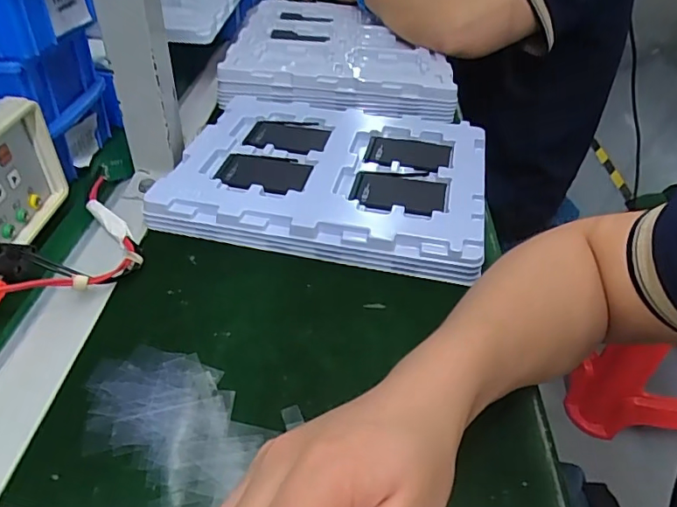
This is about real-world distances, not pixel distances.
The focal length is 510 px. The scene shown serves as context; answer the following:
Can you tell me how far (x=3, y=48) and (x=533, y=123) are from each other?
0.689 meters

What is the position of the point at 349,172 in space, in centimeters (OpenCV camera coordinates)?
(1.0, -7.4, 46.6)

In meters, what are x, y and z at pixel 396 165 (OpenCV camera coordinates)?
(0.054, -0.081, 0.470)

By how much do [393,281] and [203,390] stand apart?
16.5cm

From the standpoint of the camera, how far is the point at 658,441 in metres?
1.055

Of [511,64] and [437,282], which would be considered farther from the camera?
[511,64]

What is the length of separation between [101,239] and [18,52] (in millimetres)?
148

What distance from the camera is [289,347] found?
346 millimetres

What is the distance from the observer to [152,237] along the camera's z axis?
0.424m

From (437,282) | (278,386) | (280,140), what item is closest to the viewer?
(278,386)

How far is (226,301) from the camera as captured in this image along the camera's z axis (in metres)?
0.376

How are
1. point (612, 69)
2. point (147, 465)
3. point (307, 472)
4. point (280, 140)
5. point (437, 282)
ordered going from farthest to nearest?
point (612, 69)
point (280, 140)
point (437, 282)
point (147, 465)
point (307, 472)

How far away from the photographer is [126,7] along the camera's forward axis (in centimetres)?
38.6

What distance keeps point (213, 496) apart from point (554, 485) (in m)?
0.185

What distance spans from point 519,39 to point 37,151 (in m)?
0.587

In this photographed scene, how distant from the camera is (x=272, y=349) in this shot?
34.5 cm

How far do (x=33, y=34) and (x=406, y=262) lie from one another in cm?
32.2

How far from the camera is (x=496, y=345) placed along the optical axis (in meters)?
0.253

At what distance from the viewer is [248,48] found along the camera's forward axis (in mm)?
625

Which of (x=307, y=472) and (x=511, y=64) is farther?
(x=511, y=64)

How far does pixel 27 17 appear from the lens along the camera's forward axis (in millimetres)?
361

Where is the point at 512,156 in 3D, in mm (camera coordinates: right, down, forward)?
(281, -156, 824)

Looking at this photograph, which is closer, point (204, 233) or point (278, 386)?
point (278, 386)
